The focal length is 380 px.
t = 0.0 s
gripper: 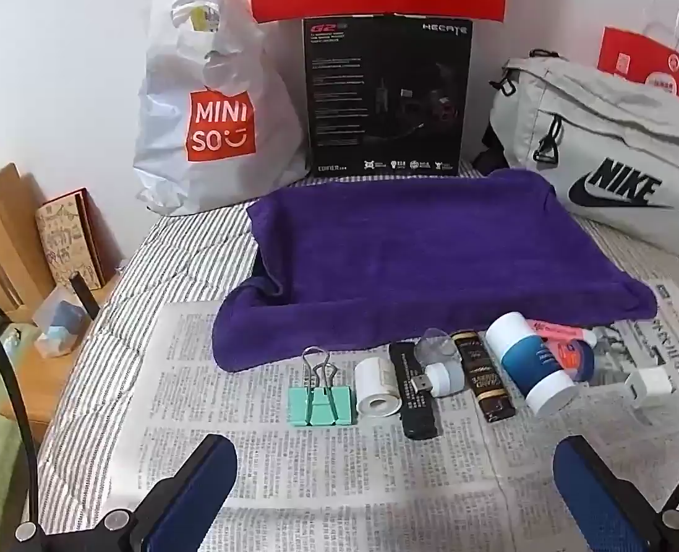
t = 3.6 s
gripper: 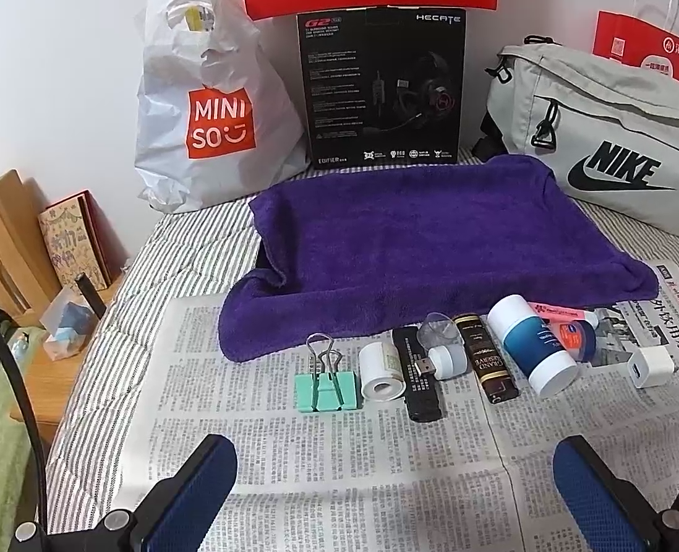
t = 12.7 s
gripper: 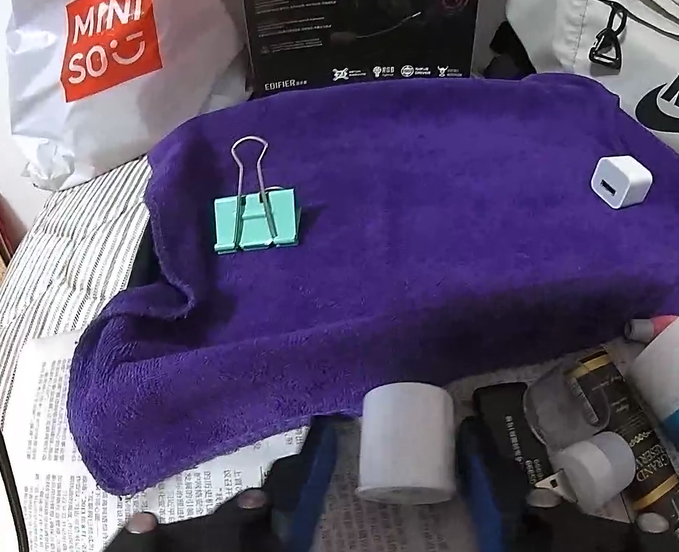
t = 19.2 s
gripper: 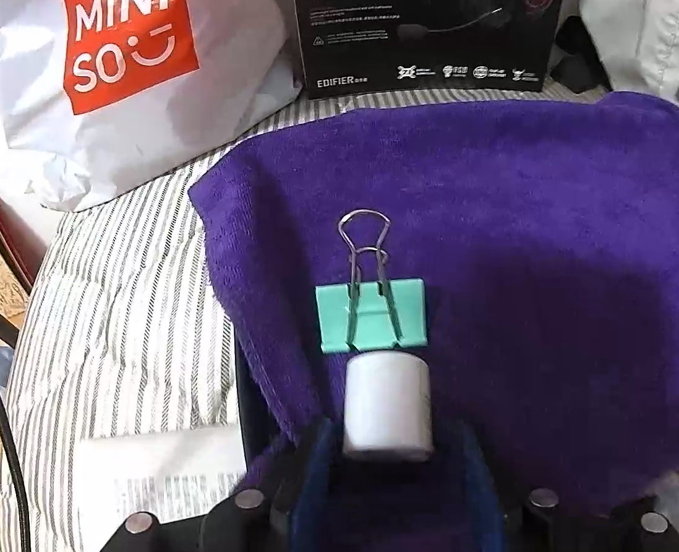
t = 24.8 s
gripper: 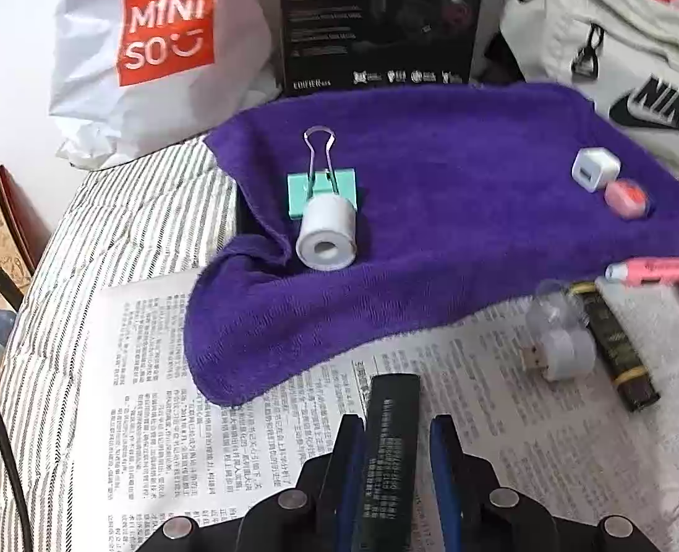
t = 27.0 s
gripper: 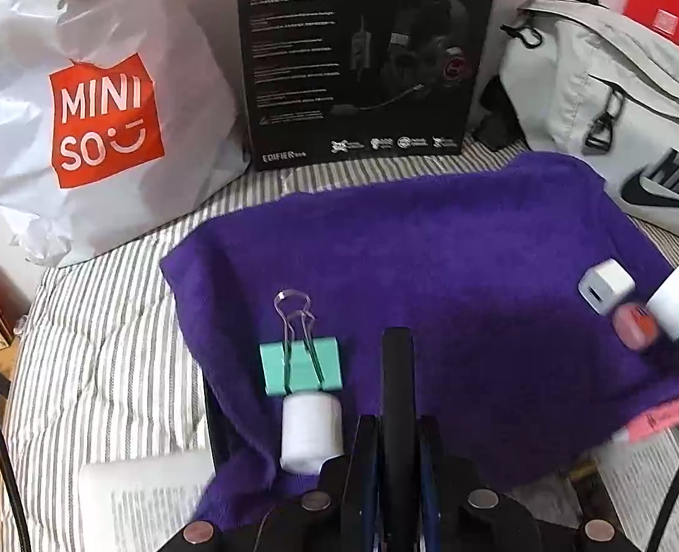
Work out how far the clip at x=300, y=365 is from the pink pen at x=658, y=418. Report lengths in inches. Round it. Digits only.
9
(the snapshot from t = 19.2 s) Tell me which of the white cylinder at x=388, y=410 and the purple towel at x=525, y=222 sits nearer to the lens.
white cylinder
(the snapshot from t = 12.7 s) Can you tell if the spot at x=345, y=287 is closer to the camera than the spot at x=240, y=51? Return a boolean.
True
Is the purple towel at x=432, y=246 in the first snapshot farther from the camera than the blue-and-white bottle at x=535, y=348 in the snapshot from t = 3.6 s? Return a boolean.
True
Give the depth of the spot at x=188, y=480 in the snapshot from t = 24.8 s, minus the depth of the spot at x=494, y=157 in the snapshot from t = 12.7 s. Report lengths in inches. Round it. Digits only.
-4
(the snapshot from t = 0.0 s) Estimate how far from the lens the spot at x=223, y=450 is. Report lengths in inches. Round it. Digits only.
4
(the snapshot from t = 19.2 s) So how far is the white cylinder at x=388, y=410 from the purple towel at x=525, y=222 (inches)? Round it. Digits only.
5
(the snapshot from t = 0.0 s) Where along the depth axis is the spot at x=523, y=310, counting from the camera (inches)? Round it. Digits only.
11
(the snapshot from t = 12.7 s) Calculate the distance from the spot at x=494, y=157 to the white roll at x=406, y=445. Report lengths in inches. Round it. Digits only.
8
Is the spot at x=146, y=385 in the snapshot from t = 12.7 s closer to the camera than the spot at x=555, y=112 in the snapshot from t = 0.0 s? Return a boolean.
True
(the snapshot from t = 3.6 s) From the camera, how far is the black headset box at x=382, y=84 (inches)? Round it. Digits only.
18
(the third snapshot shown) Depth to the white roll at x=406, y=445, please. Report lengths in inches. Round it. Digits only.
4
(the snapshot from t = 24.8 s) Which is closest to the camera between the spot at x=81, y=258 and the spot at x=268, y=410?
spot at x=268, y=410
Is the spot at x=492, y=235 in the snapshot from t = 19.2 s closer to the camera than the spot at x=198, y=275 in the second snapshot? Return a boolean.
True
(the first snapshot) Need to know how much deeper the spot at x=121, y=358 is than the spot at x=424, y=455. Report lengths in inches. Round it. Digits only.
4
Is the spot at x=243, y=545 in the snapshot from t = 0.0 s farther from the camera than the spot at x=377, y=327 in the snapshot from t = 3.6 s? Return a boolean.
False
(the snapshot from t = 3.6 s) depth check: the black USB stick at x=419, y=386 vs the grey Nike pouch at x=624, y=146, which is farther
grey Nike pouch
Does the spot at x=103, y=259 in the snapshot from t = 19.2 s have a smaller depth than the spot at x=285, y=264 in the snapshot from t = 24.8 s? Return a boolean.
False
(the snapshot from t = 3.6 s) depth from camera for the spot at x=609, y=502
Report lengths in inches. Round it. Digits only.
2
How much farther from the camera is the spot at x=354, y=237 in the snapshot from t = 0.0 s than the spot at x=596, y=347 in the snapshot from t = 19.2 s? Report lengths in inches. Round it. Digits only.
11
